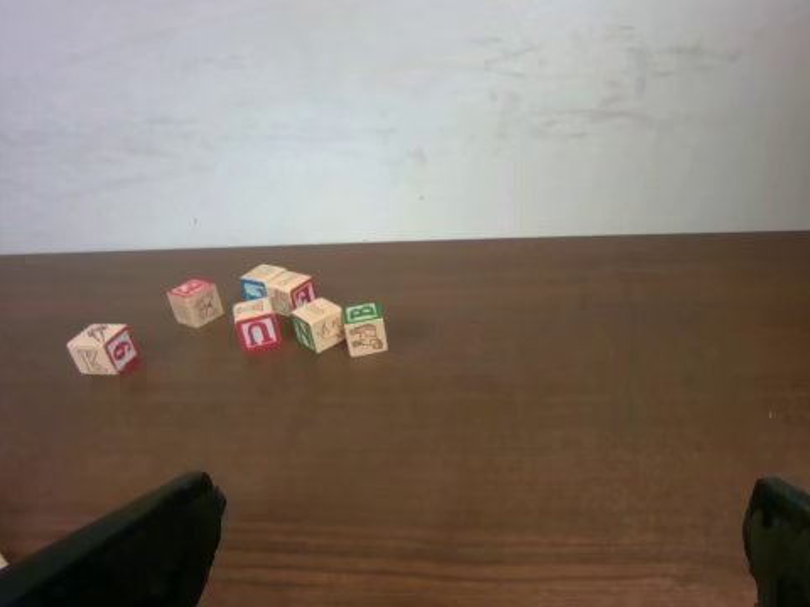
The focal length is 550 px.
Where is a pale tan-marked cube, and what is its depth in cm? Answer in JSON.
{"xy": [193, 297], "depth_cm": 47.6}
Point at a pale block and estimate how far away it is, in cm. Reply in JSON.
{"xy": [291, 287], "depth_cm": 47.8}
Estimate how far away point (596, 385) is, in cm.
39.2
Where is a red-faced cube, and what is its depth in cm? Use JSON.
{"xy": [253, 312], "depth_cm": 44.1}
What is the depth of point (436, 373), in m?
0.41
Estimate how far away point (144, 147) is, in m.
0.59
